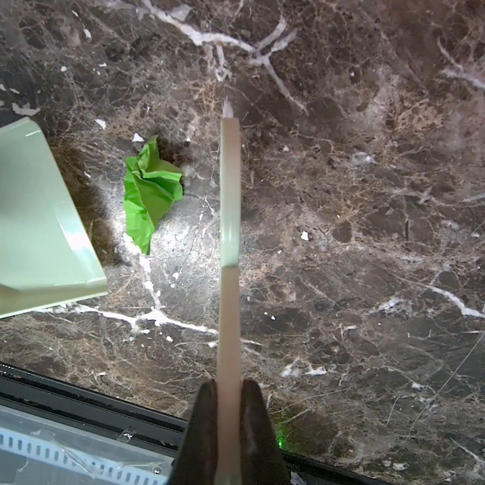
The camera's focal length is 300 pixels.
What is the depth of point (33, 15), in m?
0.204
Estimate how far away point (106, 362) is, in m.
0.306
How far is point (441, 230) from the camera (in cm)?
23.7
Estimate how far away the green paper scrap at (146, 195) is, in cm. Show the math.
Real size ≈ 4.2 cm
Opposite edges: (124, 195), (182, 196)
Apparent size = √((182 - 124)² + (196 - 195)²) = 58 px
Distance from the camera = focal length · real size / apparent size = 300 · 4.2 / 58 = 21.7 cm
